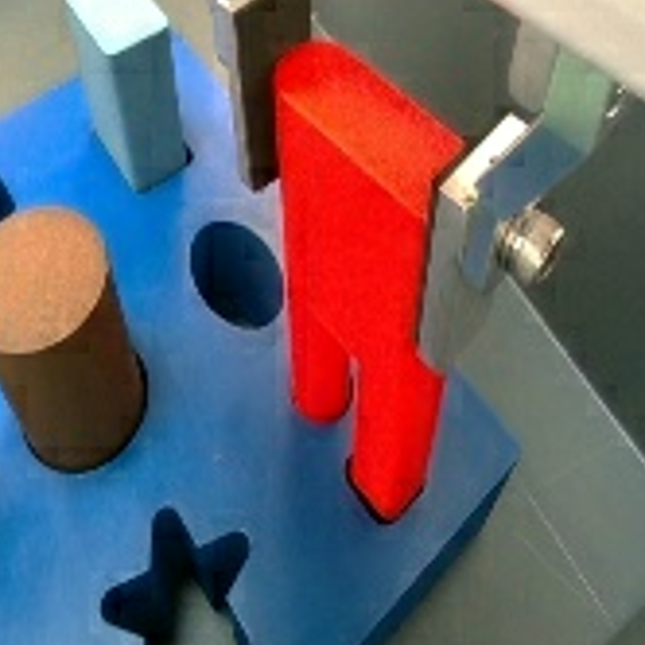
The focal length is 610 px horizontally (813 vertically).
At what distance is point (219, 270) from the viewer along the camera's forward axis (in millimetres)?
267

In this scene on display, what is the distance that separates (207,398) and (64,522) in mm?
55

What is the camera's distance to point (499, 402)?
275 mm

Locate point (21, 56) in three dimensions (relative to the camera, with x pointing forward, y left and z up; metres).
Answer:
(0.369, 0.182, 0.120)

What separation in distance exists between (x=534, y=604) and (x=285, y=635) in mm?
111

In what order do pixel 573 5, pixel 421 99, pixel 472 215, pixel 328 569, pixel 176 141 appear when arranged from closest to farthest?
pixel 573 5 → pixel 472 215 → pixel 328 569 → pixel 176 141 → pixel 421 99

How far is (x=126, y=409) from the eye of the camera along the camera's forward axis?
0.650ft

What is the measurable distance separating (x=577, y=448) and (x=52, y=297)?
0.22m

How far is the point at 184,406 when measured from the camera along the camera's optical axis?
21.1cm

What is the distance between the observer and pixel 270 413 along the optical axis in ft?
0.69

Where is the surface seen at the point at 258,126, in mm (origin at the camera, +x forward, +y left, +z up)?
(146, 15, 35)

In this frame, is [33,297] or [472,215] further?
[33,297]

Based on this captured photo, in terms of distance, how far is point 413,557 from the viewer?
191mm

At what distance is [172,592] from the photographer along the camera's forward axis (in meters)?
0.22

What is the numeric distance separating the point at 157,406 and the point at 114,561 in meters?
0.04

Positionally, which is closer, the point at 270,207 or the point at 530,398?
the point at 270,207

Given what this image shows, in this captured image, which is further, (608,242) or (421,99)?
(421,99)

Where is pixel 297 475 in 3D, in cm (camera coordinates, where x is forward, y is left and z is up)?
(20.1, 0.8, -3.9)

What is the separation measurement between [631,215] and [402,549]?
0.15 meters

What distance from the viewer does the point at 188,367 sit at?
0.22 m

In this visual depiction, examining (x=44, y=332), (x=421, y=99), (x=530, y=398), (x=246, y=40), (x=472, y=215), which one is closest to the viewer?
(x=472, y=215)

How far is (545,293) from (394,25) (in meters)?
0.14

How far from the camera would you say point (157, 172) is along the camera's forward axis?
0.842ft
